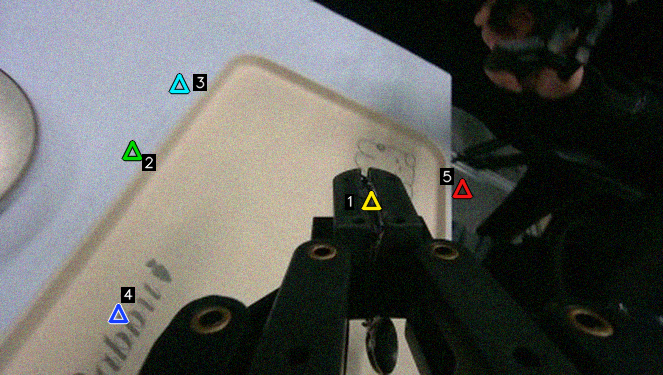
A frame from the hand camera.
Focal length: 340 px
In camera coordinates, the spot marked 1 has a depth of 0.093 m.
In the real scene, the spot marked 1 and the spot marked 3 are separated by 0.301 m, point to point.
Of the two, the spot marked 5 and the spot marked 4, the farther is the spot marked 5.
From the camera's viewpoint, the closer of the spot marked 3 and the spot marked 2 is the spot marked 2.
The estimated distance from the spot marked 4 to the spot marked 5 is 1.385 m.
